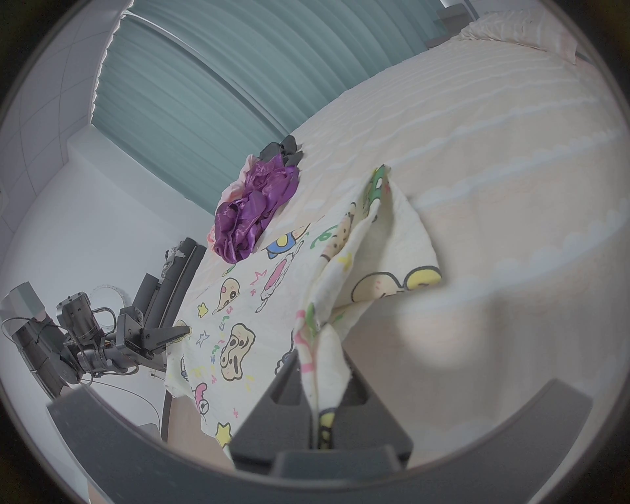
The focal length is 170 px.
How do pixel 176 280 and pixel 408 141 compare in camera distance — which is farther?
pixel 176 280

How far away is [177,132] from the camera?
1.202 meters

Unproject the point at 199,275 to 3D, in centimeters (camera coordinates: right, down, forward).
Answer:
(-44.6, 8.9, 58.2)

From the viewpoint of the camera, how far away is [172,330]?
180 millimetres

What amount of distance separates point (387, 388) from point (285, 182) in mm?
332

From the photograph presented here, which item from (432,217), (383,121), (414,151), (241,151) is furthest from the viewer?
(241,151)

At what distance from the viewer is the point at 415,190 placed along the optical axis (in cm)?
13.1

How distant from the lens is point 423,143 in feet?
0.493

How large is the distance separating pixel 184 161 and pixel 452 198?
2.275 m

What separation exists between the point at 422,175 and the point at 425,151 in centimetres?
4.1

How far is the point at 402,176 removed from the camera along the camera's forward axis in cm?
15.0

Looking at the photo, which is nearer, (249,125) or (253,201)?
(253,201)

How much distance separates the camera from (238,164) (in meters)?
1.548

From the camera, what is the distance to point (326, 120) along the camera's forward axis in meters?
0.550

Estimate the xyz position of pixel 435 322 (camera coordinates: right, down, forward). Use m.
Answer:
(0.067, 0.038, 0.078)

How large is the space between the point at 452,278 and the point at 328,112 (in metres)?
0.887

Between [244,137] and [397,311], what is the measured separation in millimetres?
1783

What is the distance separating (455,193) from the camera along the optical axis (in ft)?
0.339

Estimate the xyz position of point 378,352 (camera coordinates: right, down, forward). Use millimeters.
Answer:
(38, 60, 89)

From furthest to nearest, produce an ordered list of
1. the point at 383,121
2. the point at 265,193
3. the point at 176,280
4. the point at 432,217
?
the point at 176,280
the point at 265,193
the point at 383,121
the point at 432,217

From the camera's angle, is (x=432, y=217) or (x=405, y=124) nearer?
(x=432, y=217)

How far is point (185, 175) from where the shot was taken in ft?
5.280

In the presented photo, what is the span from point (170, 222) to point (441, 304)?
2472 millimetres
